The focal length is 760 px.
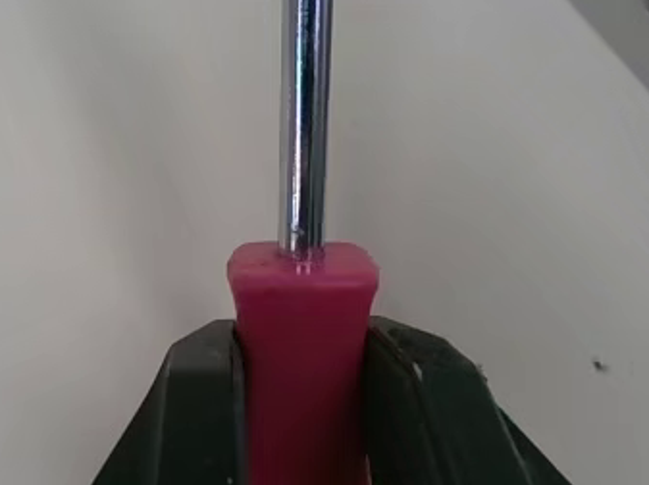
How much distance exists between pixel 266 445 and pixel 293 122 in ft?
0.124

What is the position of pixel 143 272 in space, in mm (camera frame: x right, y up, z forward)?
(-32, -5, 131)

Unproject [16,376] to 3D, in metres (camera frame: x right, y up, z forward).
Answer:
(-0.052, -0.023, 0.124)

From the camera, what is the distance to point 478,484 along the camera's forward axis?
2.55 inches

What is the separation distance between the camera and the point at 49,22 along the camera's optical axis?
13.7 cm

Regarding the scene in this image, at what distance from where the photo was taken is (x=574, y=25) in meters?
0.149

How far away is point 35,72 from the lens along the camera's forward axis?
135 millimetres

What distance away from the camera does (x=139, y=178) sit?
13.4 cm

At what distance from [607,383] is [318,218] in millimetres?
75

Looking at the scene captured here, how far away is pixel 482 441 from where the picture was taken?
69 millimetres

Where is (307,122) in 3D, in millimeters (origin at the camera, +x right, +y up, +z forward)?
(-2, 13, 84)

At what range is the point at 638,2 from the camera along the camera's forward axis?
153 mm

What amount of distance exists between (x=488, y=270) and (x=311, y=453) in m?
0.059

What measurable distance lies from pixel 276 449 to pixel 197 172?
0.201 feet

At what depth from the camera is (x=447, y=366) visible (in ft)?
0.260

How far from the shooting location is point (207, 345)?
85 mm
